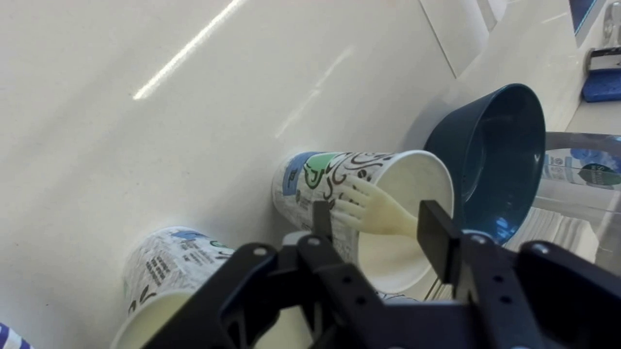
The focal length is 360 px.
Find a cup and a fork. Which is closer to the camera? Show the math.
Cup: at (311, 182), depth ≈ 22.5 cm
Fork: at (386, 216), depth ≈ 18.4 cm
Compare the depths: 18.4 < 22.5
Closer: fork
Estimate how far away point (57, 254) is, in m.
0.20
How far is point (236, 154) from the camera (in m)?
0.26
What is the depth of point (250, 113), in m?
0.26
